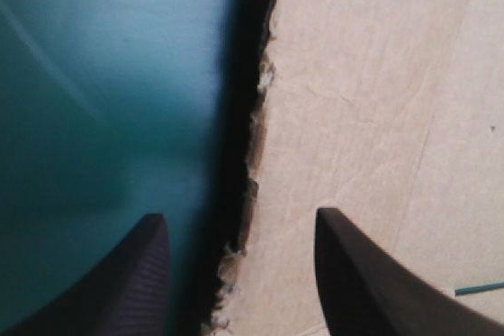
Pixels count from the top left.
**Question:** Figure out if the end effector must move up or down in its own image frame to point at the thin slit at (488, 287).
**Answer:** Needs to go down.

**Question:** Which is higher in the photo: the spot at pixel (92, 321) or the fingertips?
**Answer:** The fingertips are higher in the photo.

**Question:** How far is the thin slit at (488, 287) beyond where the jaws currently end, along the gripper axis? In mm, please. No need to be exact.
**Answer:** Approx. 107 millimeters.

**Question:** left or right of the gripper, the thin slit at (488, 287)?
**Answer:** Looks like right.

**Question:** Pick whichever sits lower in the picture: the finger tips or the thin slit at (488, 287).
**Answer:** In the picture, the thin slit at (488, 287) appears lower than the finger tips.

